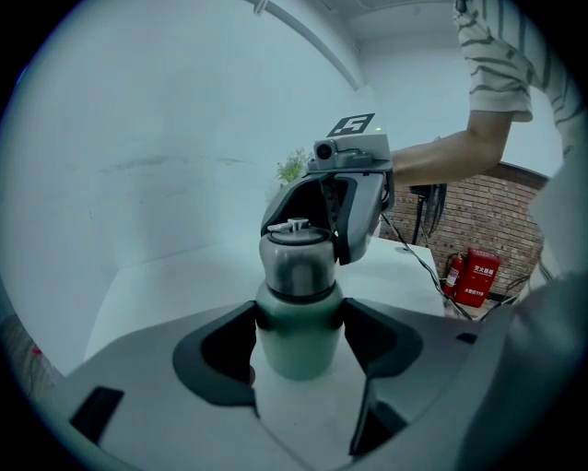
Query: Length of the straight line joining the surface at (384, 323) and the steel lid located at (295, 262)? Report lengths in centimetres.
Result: ~6.3 cm
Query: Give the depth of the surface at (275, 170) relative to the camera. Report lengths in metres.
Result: ~0.558 m
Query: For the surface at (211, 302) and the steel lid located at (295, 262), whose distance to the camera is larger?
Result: the surface at (211, 302)
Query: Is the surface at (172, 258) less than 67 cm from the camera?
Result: yes
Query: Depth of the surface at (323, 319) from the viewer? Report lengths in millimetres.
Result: ~89 mm
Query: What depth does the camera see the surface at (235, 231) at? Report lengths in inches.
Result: ~19.1 in
